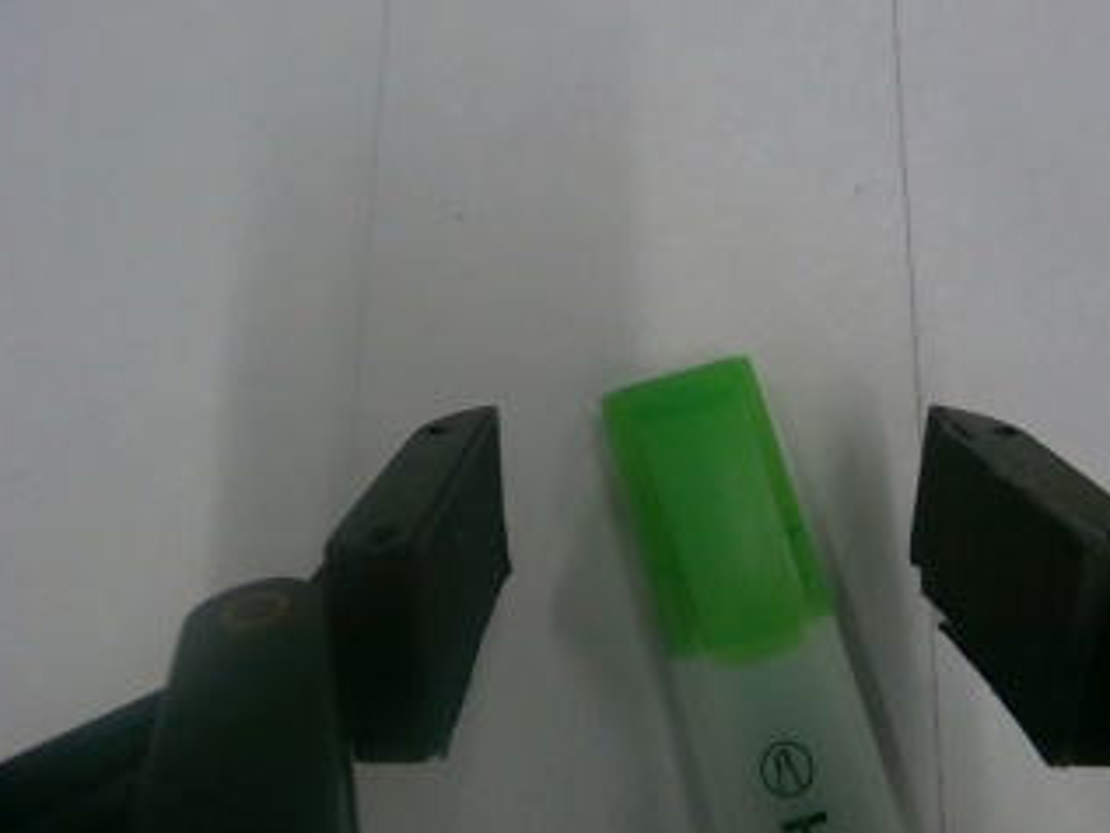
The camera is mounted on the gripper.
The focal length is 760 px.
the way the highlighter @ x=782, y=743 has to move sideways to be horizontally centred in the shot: left.
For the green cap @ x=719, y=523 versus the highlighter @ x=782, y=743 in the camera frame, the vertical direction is up.
